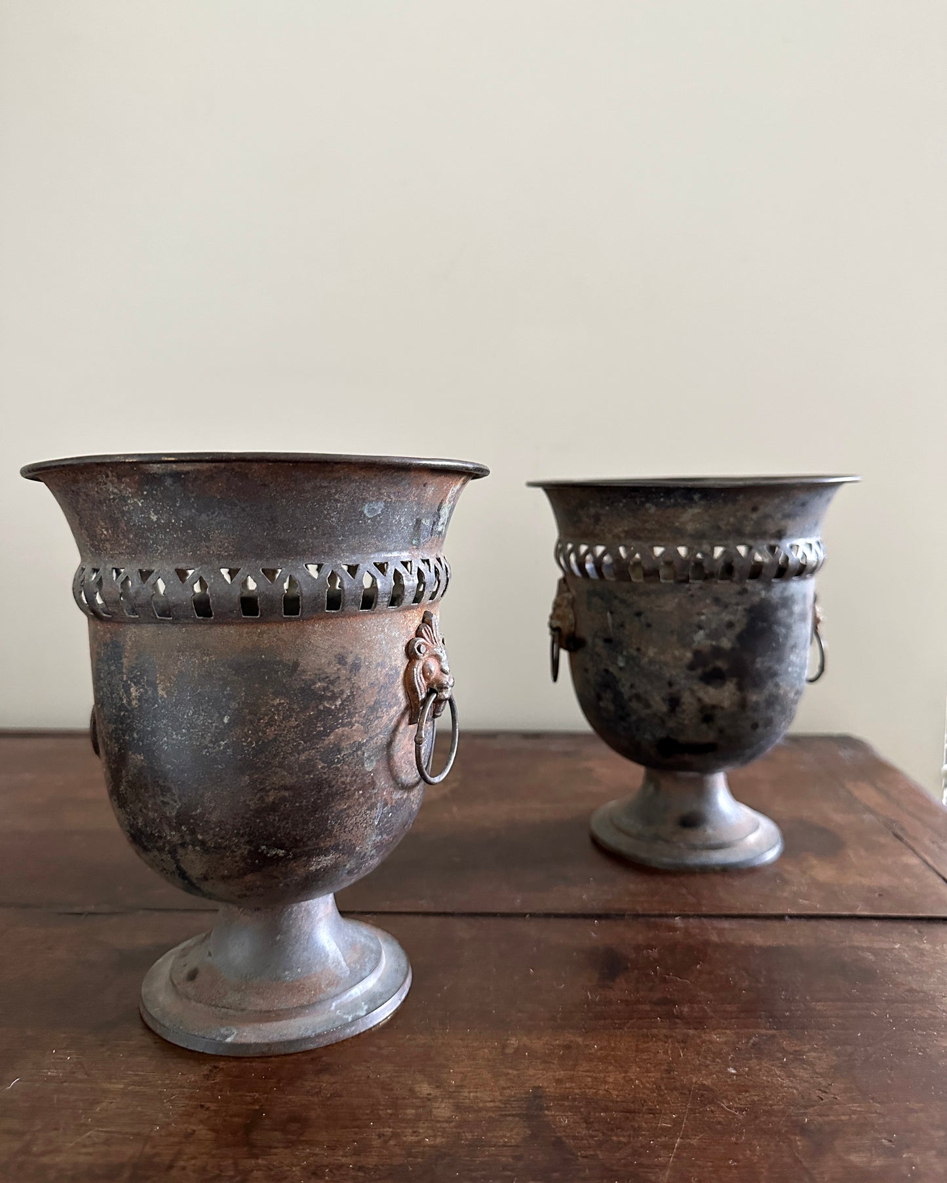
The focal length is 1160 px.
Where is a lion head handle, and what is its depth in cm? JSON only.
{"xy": [427, 667], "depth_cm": 40.8}
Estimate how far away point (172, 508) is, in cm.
36.4
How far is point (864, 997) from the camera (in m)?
0.421
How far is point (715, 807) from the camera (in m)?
0.549
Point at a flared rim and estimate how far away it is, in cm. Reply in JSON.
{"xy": [255, 459], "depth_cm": 35.2}
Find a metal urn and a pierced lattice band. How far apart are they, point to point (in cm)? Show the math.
Metal urn: pixel (264, 713), depth ≈ 37.4 cm
Pierced lattice band: pixel (257, 591), depth ≈ 36.7 cm
Difference across the image ≈ 4.0 cm
Depth difference = 37.4 - 36.7 = 0.7 cm
Total distance = √(difference across the image² + depth difference²) = √(4.0² + 0.7²) = 4.1 cm
